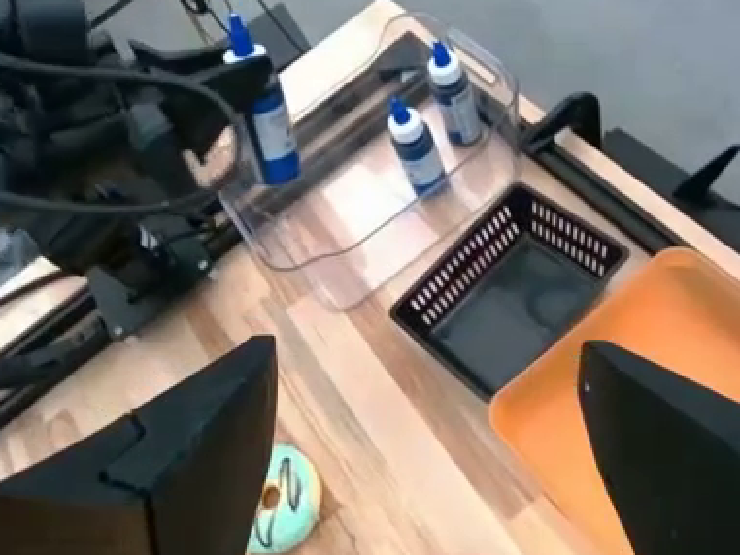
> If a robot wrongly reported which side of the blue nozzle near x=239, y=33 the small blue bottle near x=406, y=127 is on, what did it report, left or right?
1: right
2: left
2
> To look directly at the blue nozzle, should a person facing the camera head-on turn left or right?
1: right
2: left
1
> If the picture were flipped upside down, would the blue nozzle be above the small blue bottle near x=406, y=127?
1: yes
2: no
2
